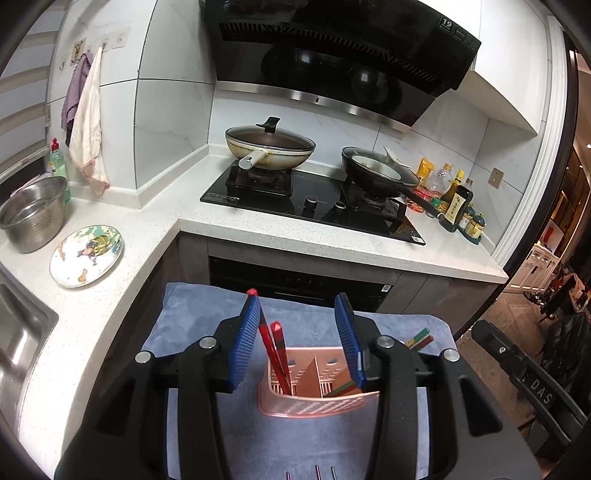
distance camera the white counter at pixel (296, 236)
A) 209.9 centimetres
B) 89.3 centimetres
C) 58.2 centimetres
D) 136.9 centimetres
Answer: C)
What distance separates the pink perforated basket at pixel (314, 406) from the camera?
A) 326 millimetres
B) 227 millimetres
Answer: B)
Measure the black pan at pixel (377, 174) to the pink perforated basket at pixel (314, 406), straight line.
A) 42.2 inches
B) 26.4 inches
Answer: B)
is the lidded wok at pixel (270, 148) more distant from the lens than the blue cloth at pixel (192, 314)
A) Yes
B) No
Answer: A)
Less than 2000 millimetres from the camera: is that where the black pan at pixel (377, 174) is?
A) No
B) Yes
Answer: B)
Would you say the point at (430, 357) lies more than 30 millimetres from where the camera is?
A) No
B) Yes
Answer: B)
